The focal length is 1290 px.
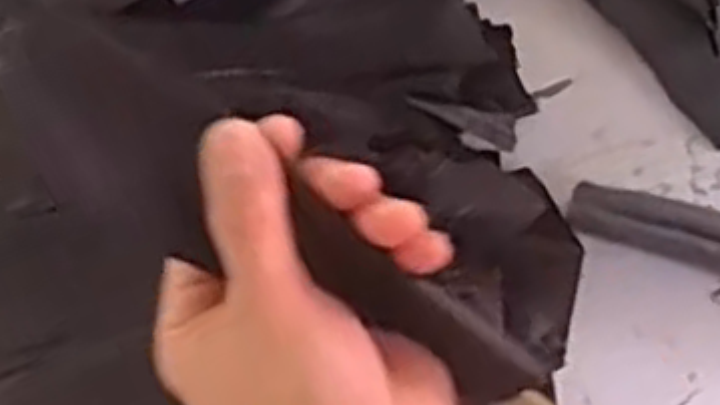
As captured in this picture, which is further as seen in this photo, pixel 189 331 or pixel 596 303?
pixel 596 303

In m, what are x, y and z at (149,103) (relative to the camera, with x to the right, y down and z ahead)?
(-0.061, -0.029, 0.386)

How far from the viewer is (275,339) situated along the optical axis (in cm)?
38.4

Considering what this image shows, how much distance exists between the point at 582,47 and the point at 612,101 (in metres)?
0.030

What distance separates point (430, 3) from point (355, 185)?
0.208 meters

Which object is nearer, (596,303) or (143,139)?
(143,139)

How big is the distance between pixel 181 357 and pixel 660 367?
8.84 inches

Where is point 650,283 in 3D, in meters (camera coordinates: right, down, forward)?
(0.124, 0.035, 0.550)

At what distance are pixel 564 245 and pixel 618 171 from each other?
0.057 m

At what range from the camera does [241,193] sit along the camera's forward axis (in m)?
0.385

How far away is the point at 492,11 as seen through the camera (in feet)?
1.960

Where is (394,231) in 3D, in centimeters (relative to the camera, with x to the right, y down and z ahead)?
(1.0, 0.8, 38.0)

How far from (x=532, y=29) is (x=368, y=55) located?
8.0 cm

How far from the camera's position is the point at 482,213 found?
52.7cm

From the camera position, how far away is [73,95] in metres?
0.384

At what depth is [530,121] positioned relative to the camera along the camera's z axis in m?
0.582

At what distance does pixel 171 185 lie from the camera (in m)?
0.393

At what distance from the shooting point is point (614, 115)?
0.574 m

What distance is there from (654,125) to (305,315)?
0.246m

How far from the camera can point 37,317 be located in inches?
19.42
